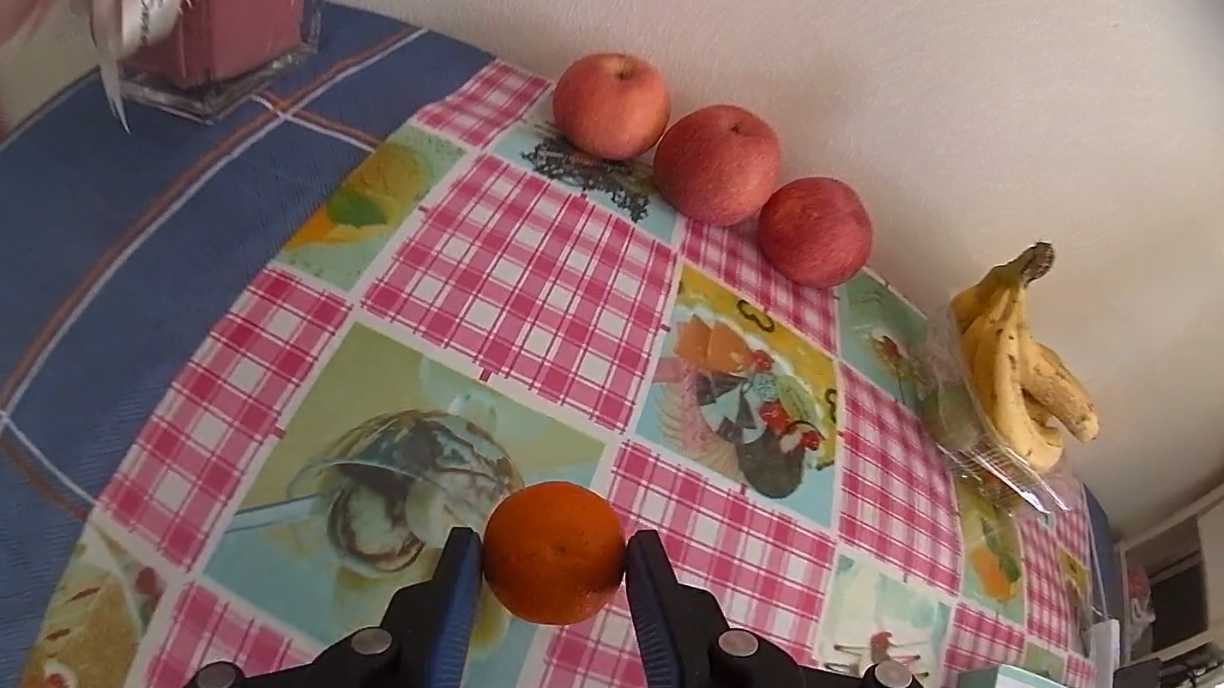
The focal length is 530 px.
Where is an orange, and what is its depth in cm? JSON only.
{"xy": [555, 540], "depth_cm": 11.4}
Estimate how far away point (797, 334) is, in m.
0.285
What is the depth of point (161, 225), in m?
0.190
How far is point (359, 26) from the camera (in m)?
0.307
